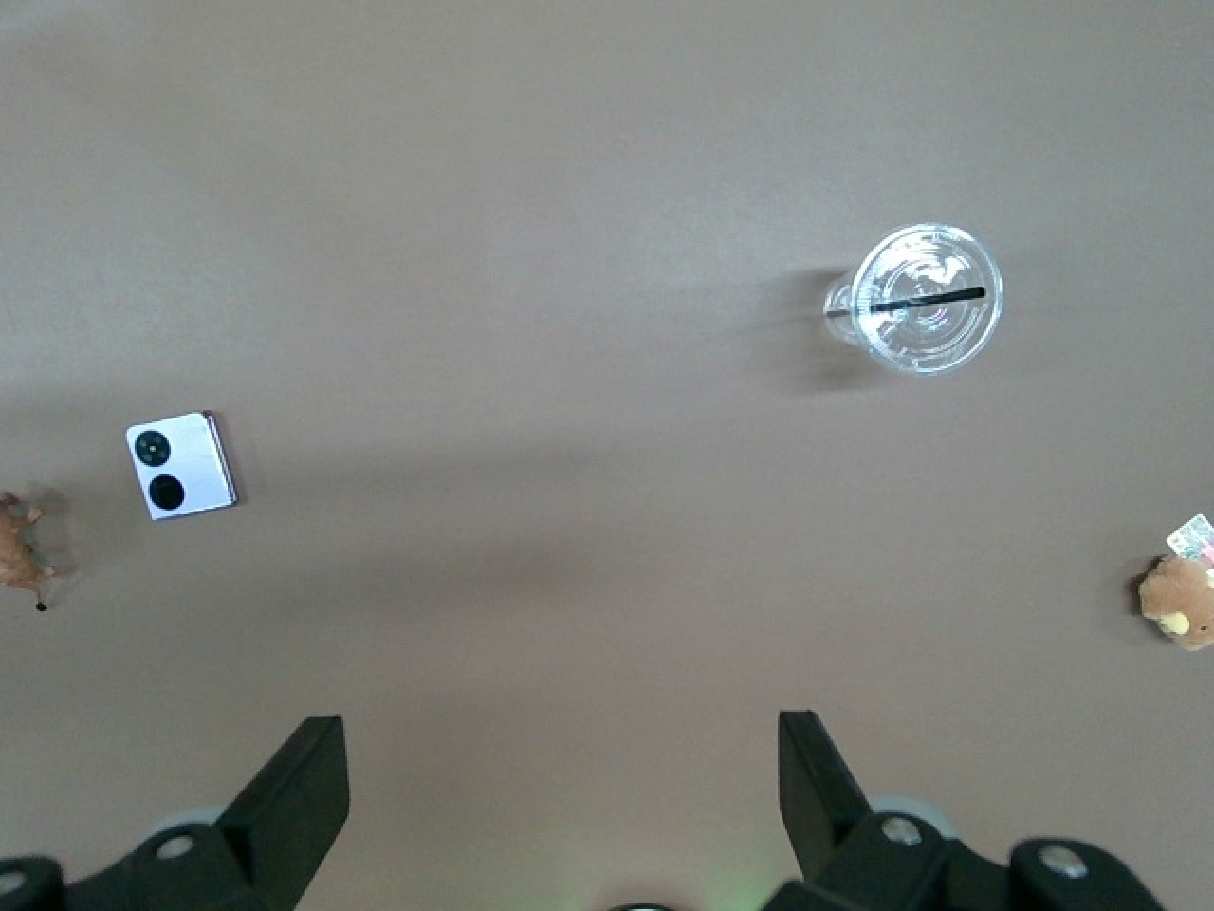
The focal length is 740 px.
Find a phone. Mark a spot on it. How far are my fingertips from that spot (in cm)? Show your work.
Where the fingertips would meet: pixel (563, 725), depth: about 16.4 cm
Phone: pixel (183, 473), depth: about 64.0 cm
Forward = object depth - fingertip depth = 64.0 - 16.4 = 47.6 cm
Right of the fingertips: about -36.6 cm
Down from the fingertips: about -4.7 cm
Distance = sqrt(forward^2 + right^2 + down^2) = sqrt(47.6^2 + (-36.6)^2 + (-4.7)^2) = 60.2 cm
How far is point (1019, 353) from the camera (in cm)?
61.5
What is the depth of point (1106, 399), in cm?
61.8
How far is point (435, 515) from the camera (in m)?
0.66
